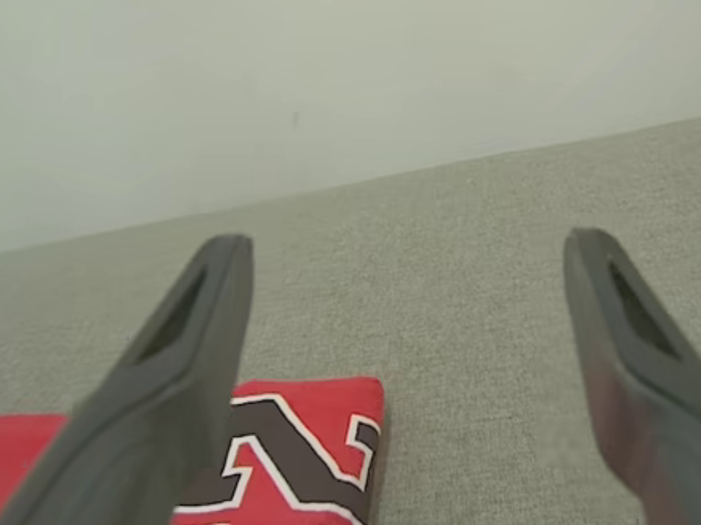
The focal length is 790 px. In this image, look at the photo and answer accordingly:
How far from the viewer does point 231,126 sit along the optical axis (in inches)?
27.12

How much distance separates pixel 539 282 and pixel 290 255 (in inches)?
5.62

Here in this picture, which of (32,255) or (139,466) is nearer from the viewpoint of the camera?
(139,466)

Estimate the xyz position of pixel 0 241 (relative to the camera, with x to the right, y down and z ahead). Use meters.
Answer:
(-0.329, -0.022, 0.780)

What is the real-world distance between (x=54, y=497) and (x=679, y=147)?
0.421 m

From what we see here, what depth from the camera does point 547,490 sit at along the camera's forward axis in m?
0.250

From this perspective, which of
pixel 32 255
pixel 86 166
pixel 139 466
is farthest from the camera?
pixel 86 166

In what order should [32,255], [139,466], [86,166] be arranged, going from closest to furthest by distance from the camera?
[139,466] → [32,255] → [86,166]

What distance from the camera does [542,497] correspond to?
0.249 m

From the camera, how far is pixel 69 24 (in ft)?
2.165

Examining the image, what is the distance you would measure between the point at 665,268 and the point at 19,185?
0.612 metres

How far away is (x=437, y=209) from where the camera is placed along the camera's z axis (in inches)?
16.93

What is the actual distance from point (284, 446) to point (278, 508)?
24mm

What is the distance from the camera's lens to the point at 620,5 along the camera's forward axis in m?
0.588

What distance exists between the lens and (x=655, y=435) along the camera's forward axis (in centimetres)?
7.8

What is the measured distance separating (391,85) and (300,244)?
261mm

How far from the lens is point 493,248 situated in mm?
372

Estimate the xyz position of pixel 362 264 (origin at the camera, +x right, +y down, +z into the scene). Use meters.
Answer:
(0.007, 0.001, 0.394)

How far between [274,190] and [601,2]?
326 mm

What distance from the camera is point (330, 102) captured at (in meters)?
0.665

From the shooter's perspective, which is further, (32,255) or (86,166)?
(86,166)

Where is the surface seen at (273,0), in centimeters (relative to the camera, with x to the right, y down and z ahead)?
(-6.2, -21.2, 62.5)
